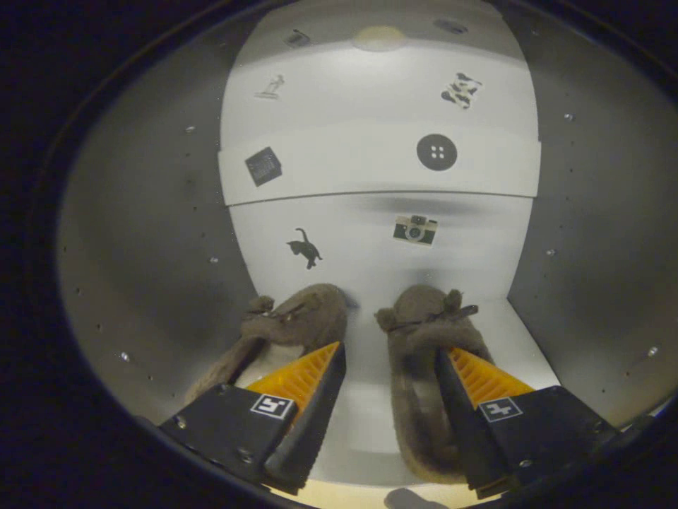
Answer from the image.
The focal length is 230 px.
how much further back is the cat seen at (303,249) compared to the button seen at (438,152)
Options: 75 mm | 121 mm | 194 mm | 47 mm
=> 75 mm
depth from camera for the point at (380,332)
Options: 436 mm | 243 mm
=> 243 mm
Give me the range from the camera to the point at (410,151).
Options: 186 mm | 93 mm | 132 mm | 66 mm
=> 186 mm
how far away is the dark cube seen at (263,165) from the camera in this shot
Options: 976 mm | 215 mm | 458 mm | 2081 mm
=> 215 mm
